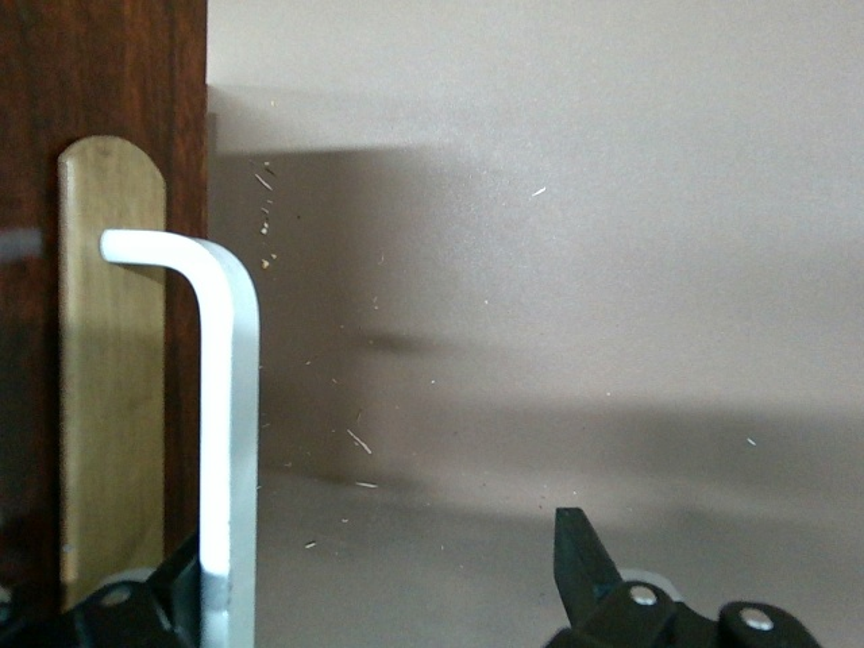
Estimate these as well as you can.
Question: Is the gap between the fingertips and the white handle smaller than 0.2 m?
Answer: yes

